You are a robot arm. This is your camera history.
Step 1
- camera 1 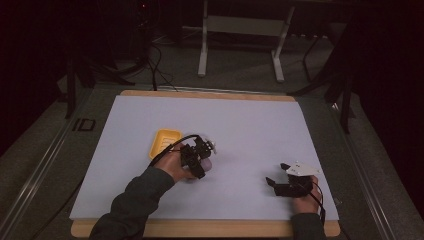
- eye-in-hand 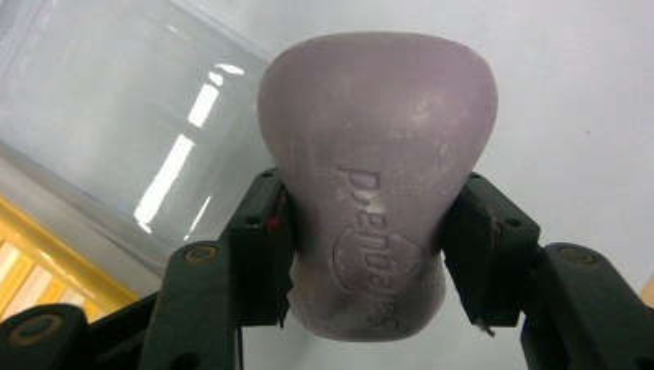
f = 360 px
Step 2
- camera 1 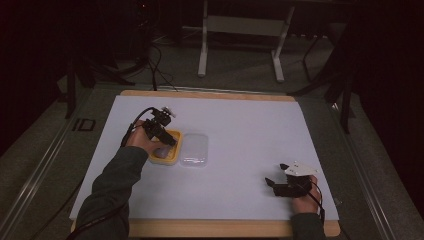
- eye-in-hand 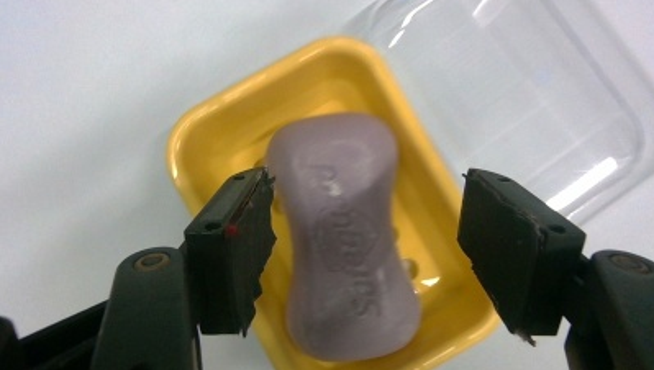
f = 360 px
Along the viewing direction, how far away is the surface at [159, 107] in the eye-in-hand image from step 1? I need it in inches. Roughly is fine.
Its depth is about 6 inches.

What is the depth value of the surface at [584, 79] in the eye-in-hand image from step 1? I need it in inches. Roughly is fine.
I'd estimate 6 inches.

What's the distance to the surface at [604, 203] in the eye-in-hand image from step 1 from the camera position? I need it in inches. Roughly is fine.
The depth is 6 inches.

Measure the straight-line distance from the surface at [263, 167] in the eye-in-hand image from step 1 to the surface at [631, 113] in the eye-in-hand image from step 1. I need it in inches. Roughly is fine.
I get 6 inches.

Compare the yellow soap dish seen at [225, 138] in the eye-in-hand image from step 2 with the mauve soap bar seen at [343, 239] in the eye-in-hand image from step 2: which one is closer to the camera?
The mauve soap bar, by the look of it.

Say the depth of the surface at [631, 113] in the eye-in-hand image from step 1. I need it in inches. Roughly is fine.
It's 6 inches away.

